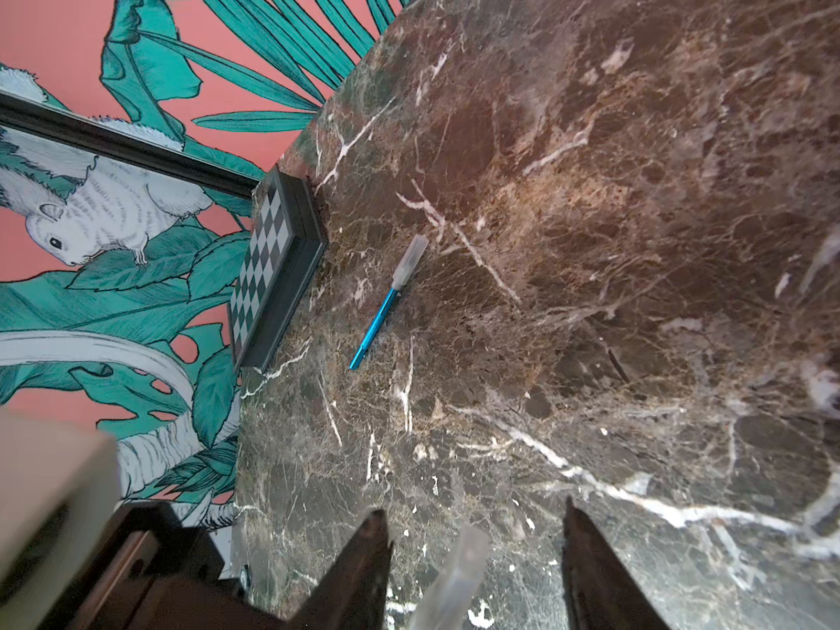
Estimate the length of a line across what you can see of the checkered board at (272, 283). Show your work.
Physical span ≈ 25.2 cm
Edges: (246, 366), (305, 182)
Span in pixels = √((305 - 246)² + (366 - 182)²) = 193 px
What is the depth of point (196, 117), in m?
0.513
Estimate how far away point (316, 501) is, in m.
0.376
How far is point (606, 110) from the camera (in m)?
0.183
